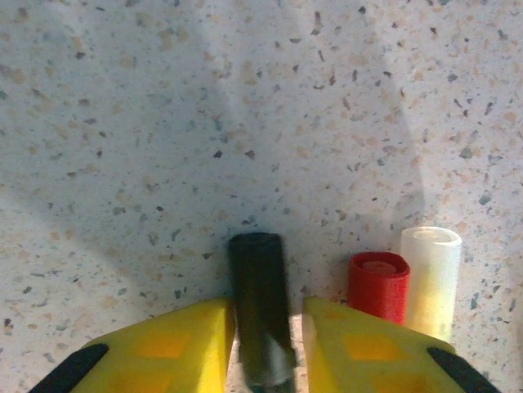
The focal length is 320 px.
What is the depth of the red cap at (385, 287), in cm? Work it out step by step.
Actual span ≈ 1.5 cm
Edge pixels: (348, 283), (407, 290)
Apparent span = √((407 - 348)² + (290 - 283)²) = 59 px
Depth = focal length · actual span / apparent span = 320 · 1.5 / 59 = 8.1 cm
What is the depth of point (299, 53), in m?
0.08
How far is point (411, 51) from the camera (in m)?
0.09
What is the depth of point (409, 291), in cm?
8.8
